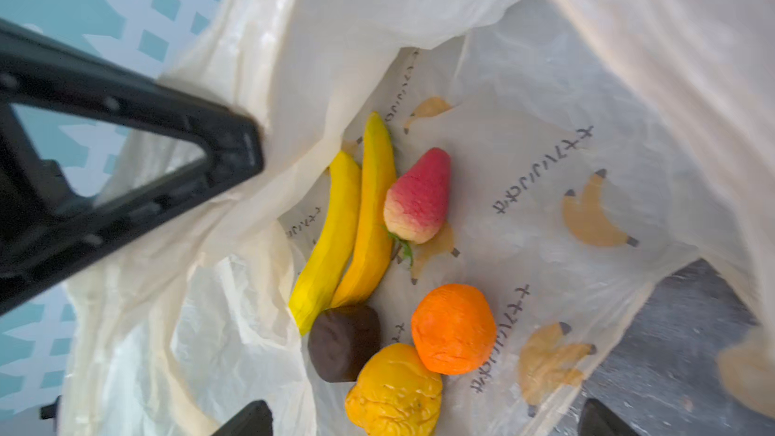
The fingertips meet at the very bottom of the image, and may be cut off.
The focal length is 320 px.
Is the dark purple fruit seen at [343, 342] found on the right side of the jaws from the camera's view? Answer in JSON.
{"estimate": false}
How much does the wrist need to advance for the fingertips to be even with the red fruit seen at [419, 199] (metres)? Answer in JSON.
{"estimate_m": 0.156}
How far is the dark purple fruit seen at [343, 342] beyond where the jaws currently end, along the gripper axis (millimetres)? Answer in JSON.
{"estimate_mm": 128}
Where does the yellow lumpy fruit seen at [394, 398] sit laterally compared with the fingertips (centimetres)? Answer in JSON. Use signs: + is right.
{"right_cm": -2.2}
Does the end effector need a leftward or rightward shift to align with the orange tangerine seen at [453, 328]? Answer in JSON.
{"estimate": "right"}
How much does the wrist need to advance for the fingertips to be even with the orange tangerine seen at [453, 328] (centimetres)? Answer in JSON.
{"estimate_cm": 10.3}
